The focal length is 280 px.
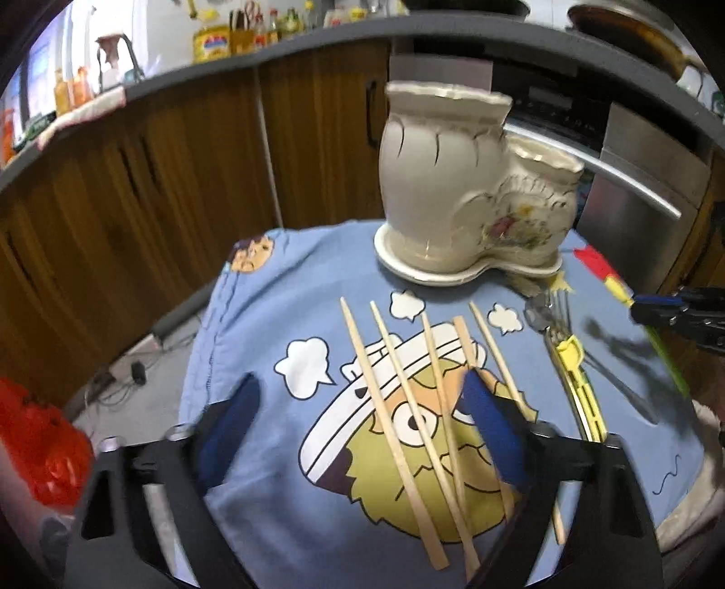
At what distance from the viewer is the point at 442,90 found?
0.12 meters

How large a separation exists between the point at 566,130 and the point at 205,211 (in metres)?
0.90

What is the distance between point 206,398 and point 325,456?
8.3 cm

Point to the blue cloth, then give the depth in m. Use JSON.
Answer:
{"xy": [272, 318], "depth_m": 0.198}

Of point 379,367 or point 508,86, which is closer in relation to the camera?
point 379,367

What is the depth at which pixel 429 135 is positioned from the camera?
0.448 ft

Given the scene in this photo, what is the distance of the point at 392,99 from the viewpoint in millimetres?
139

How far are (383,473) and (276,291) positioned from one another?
0.507 ft

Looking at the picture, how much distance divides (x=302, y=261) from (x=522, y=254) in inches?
7.44

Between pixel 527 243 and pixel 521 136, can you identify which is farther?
pixel 521 136

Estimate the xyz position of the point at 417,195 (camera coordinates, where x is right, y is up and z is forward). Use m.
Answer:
(0.034, 0.065, 0.163)

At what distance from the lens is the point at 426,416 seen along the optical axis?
0.498ft

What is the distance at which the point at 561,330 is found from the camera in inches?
7.25

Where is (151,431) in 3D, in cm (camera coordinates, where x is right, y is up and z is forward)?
(-61.1, -38.2, 56.7)

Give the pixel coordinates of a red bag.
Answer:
(36, 443)

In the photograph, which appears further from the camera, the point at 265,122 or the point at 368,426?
the point at 265,122

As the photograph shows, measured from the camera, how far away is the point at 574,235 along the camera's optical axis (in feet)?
0.96

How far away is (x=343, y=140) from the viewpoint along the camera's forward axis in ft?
1.89

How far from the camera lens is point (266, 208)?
0.91 m

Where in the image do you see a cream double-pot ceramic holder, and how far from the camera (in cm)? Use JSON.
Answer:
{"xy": [458, 194], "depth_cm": 15.3}
